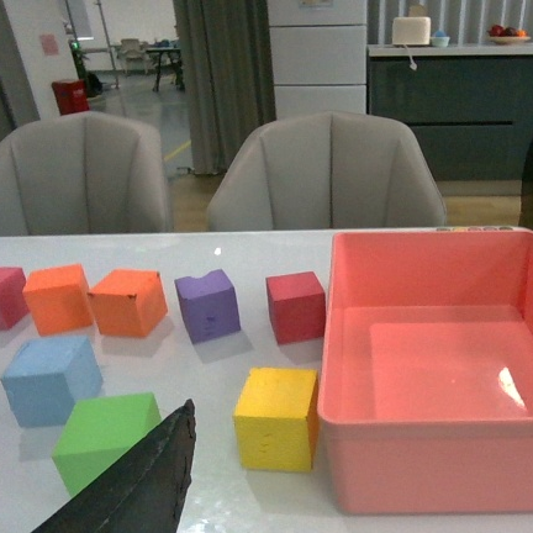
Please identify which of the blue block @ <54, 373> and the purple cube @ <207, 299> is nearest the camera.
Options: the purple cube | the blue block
the blue block
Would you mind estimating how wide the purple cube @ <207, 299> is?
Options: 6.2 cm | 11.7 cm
6.2 cm
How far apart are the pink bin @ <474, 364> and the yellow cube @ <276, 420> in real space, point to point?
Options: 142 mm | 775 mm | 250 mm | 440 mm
250 mm
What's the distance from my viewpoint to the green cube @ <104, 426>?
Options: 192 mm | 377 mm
377 mm
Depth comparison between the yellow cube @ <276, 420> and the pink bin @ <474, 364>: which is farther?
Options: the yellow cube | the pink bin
the pink bin
